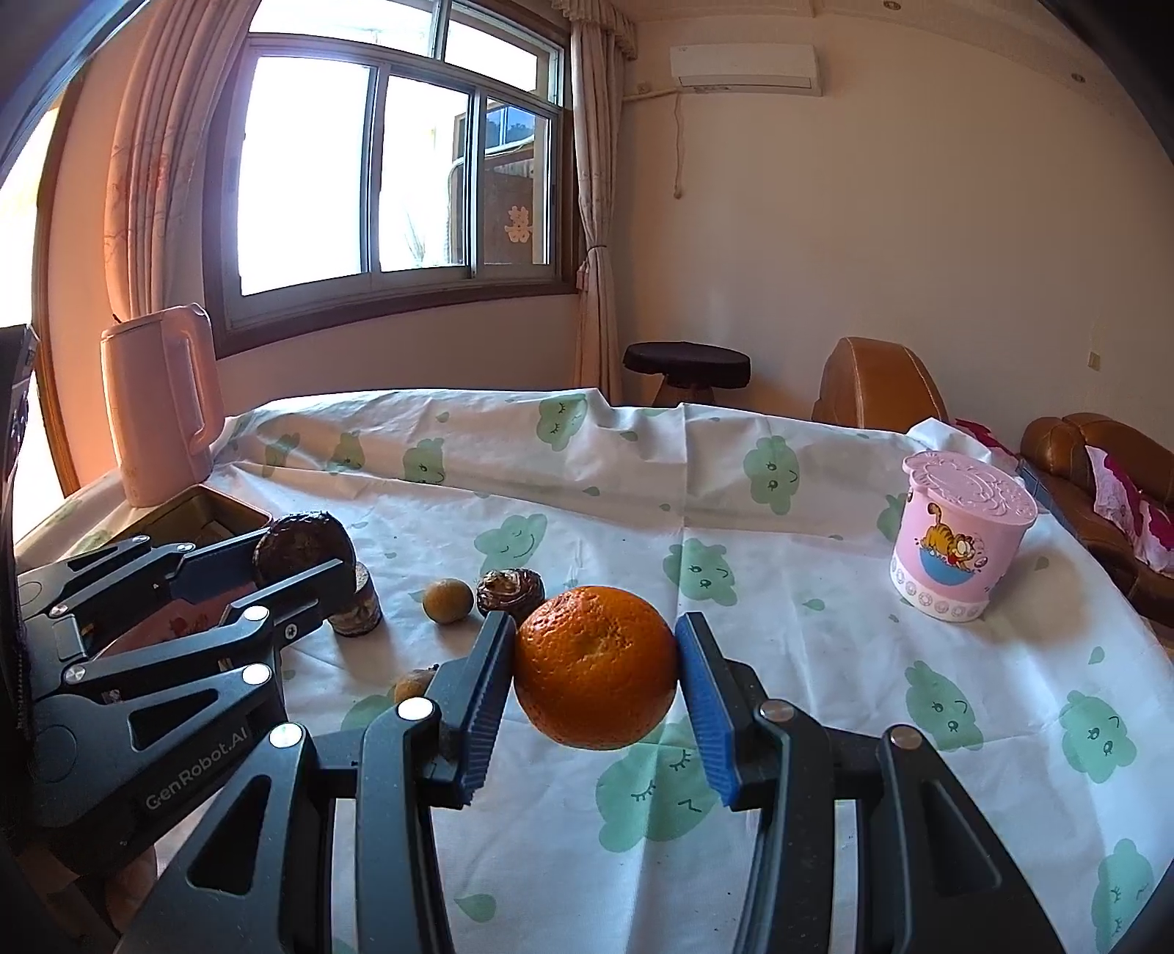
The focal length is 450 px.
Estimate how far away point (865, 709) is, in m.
0.171
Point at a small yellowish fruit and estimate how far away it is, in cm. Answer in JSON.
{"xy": [448, 600], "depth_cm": 22.3}
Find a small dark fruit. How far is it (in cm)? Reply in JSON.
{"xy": [511, 591], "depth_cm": 22.6}
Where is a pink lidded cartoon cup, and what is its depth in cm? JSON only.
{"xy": [958, 544], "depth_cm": 19.8}
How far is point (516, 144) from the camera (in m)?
1.644
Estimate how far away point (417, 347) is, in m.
1.456
